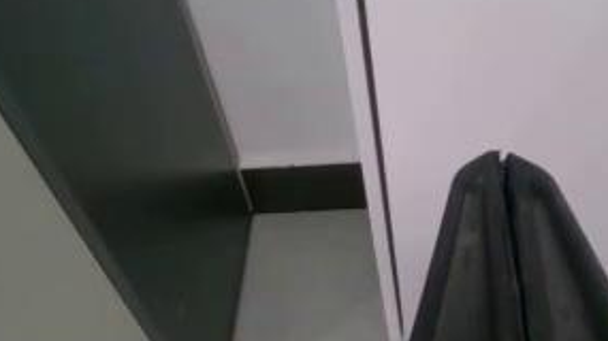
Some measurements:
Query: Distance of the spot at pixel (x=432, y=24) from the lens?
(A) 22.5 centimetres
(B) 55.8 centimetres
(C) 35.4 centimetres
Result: (C) 35.4 centimetres
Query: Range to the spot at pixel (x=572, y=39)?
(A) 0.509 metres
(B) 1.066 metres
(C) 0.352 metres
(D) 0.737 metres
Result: (C) 0.352 metres
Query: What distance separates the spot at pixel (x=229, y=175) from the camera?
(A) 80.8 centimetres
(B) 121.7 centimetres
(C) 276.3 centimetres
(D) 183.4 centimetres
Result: (A) 80.8 centimetres
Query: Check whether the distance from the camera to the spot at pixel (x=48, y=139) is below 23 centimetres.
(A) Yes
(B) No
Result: (B) No
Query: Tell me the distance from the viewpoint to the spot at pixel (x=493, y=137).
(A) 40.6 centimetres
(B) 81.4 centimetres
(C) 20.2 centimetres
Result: (A) 40.6 centimetres
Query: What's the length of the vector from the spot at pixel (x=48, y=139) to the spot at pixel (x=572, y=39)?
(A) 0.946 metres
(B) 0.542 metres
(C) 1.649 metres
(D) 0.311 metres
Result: (D) 0.311 metres
